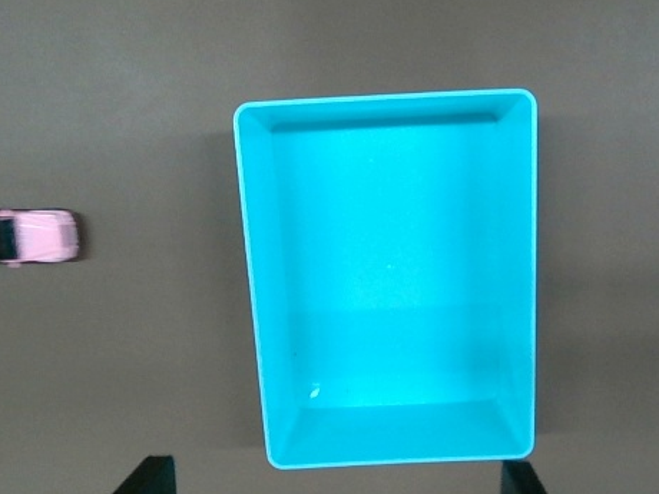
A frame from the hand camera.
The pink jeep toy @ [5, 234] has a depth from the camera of 56.3 centimetres.
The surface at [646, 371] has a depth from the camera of 54.6 centimetres.
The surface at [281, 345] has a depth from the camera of 53.9 centimetres.
